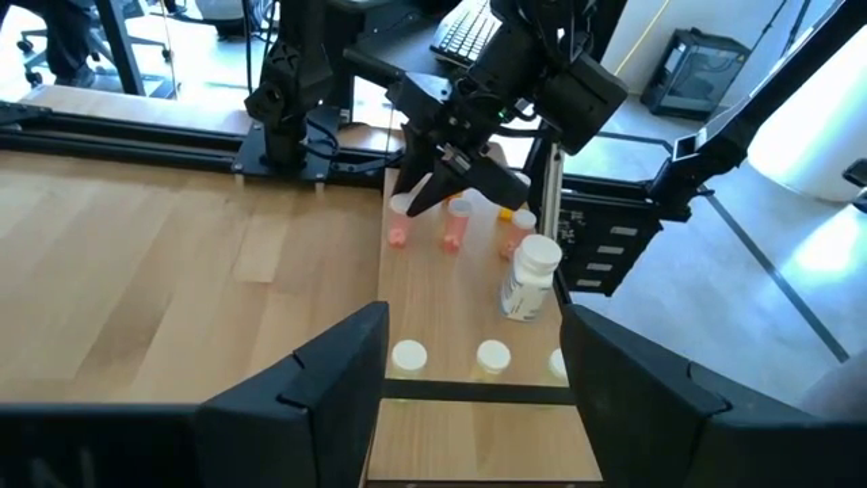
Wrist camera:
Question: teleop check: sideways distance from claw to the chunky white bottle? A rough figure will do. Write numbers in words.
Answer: Right: eight centimetres

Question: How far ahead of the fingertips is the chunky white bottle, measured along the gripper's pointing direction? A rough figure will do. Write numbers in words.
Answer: Twenty-eight centimetres

